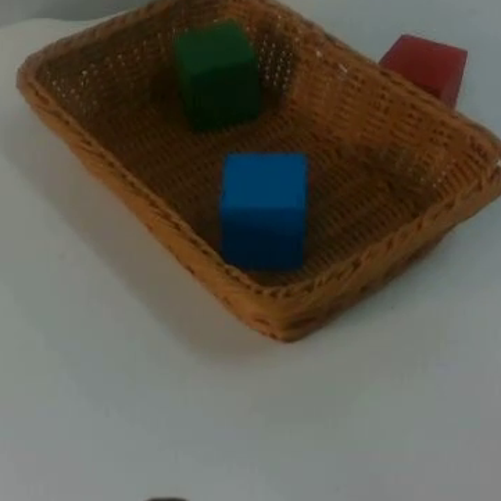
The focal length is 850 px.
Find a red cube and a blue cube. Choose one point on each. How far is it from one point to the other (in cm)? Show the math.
Red cube: pixel (426, 67), depth ≈ 57.5 cm
Blue cube: pixel (265, 207), depth ≈ 47.9 cm
Difference across the image ≈ 15.9 cm
Depth difference = 57.5 - 47.9 = 9.6 cm
Total distance = sqrt(difference across the image^2 + depth difference^2) = sqrt(15.9^2 + 9.6^2) = 18.6 cm
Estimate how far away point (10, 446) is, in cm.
46.4
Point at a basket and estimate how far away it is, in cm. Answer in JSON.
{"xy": [121, 182], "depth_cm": 50.0}
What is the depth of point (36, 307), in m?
0.527
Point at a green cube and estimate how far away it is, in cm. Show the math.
Location: (218, 75)
Edges: (207, 26), (231, 126)
Size in the image = sqrt((231 - 207)^2 + (126 - 26)^2) = 103 px
Actual size ≈ 7.0 cm
Depth = focal length * actual size / size in the image = 850 * 7.0 / 103 = 57.8 cm
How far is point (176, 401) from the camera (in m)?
0.475
